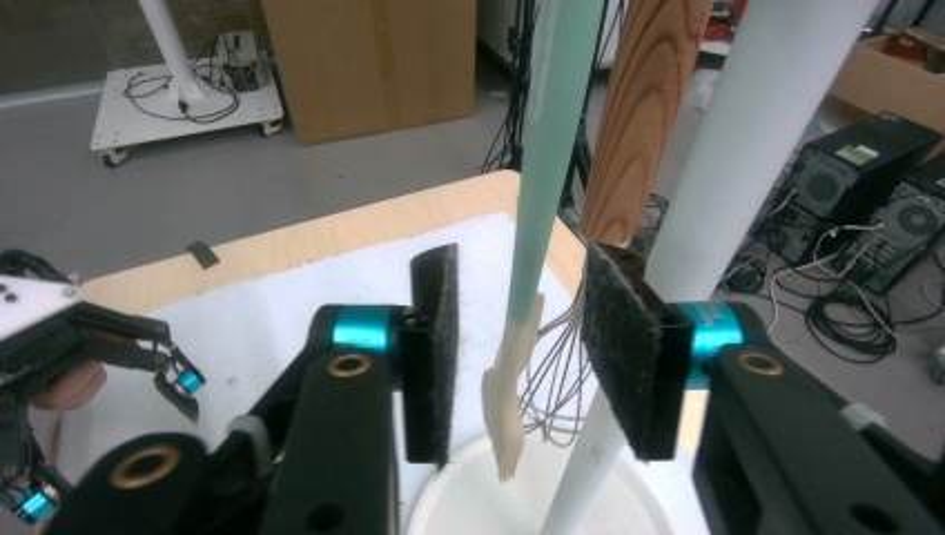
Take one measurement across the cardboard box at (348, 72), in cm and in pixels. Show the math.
True size ~ 73.7 cm
Endpoints: (279, 72), (475, 72)
Size in the image = 475 - 279 = 196 px
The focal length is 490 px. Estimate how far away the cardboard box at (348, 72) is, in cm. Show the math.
Depth = focal length * true size / size in the image = 490 * 73.7 / 196 = 184.2 cm
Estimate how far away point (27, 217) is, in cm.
156.5
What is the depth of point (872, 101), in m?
1.996
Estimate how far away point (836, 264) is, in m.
1.454
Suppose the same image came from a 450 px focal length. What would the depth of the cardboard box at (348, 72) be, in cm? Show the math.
Depth = focal length * true size / size in the image = 450 * 73.7 / 196 = 169.2 cm
